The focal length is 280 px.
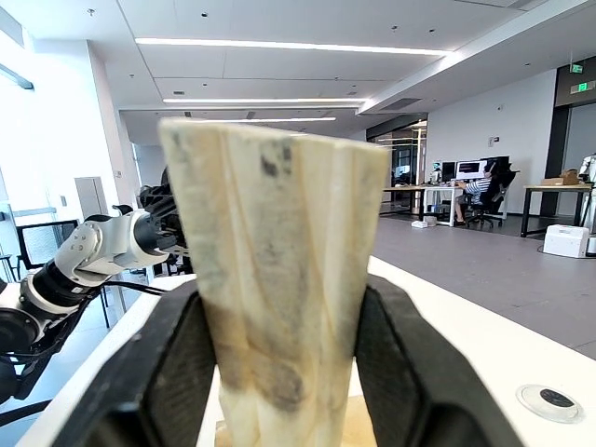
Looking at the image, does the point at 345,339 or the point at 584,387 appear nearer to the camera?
the point at 345,339

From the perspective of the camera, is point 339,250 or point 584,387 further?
point 584,387

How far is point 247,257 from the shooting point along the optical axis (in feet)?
0.223

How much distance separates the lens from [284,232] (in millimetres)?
66

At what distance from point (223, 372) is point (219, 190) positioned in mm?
51

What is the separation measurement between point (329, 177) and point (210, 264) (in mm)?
36

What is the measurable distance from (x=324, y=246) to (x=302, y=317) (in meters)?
0.019

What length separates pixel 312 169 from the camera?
0.204 feet

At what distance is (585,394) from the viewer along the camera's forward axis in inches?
12.16

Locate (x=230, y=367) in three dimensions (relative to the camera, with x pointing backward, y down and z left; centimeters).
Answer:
(-8.0, 3.3, 1.8)

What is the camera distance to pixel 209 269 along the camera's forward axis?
0.233 ft

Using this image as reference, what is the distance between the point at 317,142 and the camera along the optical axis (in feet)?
0.201

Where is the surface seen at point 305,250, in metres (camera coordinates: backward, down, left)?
(-0.067, 0.000, -0.003)

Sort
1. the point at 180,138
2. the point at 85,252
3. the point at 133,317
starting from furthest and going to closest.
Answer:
the point at 133,317, the point at 85,252, the point at 180,138

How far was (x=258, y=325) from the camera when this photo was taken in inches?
2.88

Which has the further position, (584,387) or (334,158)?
(584,387)

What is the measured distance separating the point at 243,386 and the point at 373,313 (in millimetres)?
43

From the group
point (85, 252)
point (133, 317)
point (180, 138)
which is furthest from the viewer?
point (133, 317)

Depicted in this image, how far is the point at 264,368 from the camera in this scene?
0.077 metres

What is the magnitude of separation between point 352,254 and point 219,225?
0.107 ft

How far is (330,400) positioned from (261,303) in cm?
3.8

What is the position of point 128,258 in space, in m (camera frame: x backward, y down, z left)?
(-0.310, 0.011, 0.180)

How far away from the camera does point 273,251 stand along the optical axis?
6.7cm
